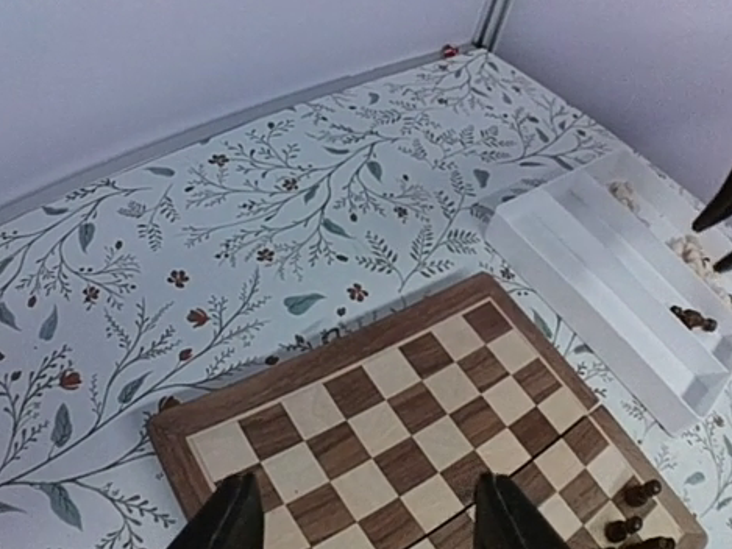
- How far in front of the tool tip does the dark pawn at 637,495 sit along the approach axis, ignoring sideways offset? Round it. Tell me briefly.
- 5 inches more.
- Measured only along the gripper's pointing direction, how far away from the fingertips is the chessboard at 369,435? Round it. Answer in a sentence.
- It's 7 inches.
- What's the lateral misalignment of the dark pawn at 637,495 relative to the jaws? Round it. Answer in a sentence.
- It comes to 7 inches to the right.
